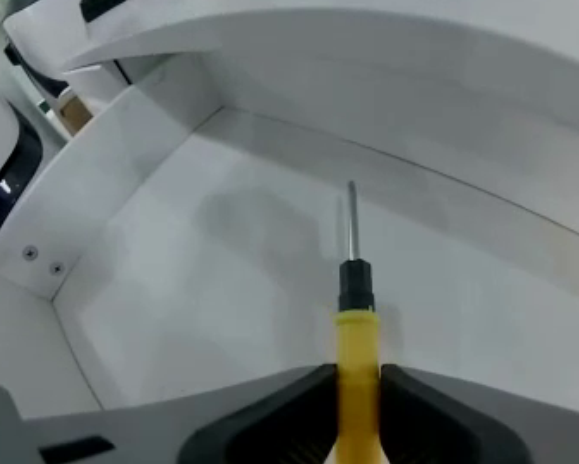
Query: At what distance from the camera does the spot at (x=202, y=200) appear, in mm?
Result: approximately 218 millimeters
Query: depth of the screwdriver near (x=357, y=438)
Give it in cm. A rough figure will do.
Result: approximately 9 centimeters
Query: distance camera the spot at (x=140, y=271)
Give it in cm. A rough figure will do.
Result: approximately 20 centimeters
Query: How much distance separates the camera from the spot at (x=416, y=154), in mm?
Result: approximately 166 millimeters
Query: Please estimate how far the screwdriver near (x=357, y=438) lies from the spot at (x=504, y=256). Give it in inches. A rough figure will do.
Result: approximately 5 inches
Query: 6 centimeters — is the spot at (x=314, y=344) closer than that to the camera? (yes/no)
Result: no
